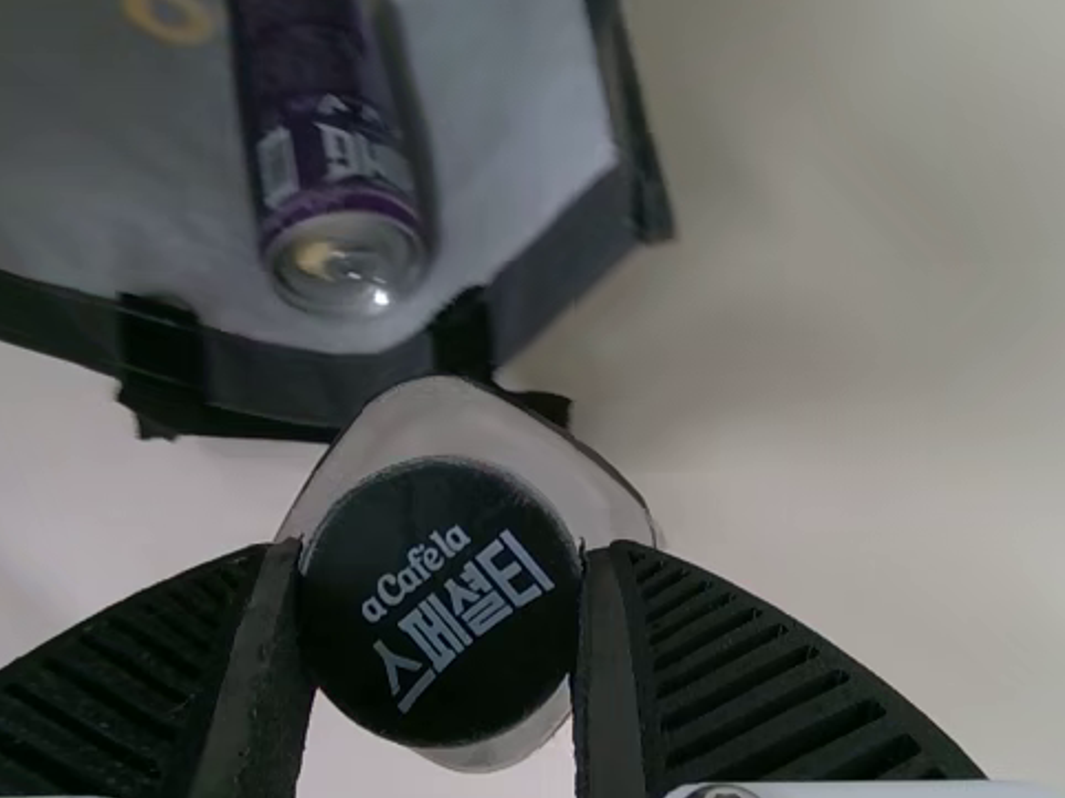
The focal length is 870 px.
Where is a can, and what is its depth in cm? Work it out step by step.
Pixel: (339, 226)
Edges: (248, 153), (402, 134)
Apparent size = √((402 - 248)² + (153 - 134)²) = 155 px
Actual size ≈ 5.4 cm
Distance = focal length · actual size / apparent size = 870 · 5.4 / 155 = 30.3 cm
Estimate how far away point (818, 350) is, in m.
0.346
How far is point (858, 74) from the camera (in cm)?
36.5
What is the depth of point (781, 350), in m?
0.347
